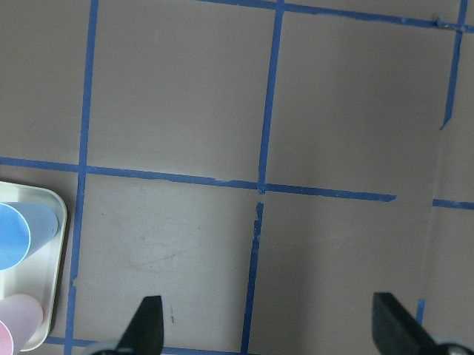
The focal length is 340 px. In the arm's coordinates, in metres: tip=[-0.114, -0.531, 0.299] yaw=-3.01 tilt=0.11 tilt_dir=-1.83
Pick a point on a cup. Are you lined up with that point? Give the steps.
Cup: at (28, 223)
Going straight down, the gripper lands at: (241, 217)
Error right in the picture ~ -0.237 m
Error up in the picture ~ 0.010 m
Picture right, in the arm's axes = (cos(yaw), sin(yaw)) = (cos(-3.01), sin(-3.01)) = (-0.991, -0.131)
Picture up, in the arm's axes = (-sin(yaw), cos(yaw)) = (0.131, -0.991)
Move = error right * picture right + error up * picture up = -0.237 * (-0.991, -0.131) + 0.010 * (0.131, -0.991) = (0.236, 0.021) m
Target = tip + move = (-0.114, -0.531) + (0.236, 0.021) = (0.122, -0.510) m
Length of the move = sqrt(0.236**2 + 0.021**2) = 0.237 m
Lined up (within 0.02 m)? 0.237 >= 0.02, so no
